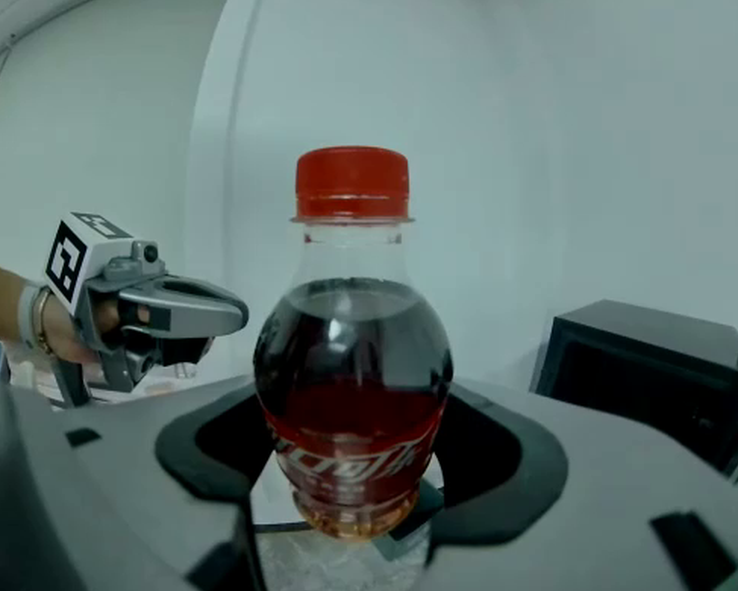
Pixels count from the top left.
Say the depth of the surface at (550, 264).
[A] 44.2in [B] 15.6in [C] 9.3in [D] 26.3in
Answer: D
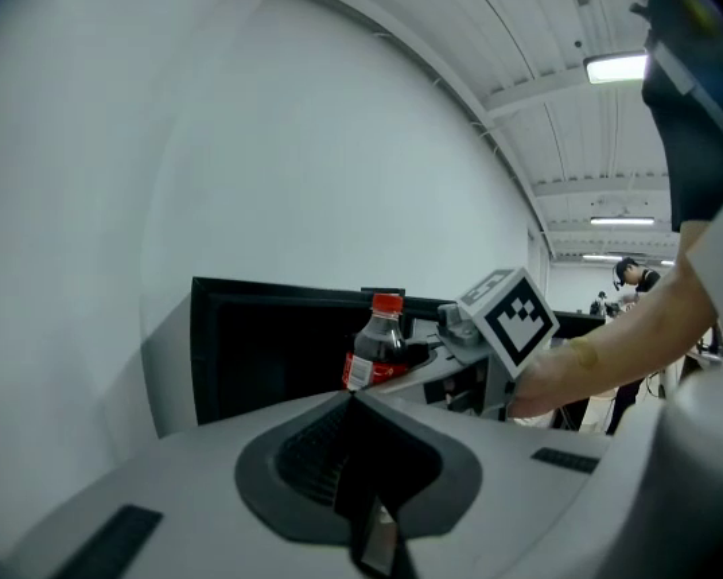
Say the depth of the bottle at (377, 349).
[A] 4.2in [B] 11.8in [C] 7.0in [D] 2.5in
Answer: C
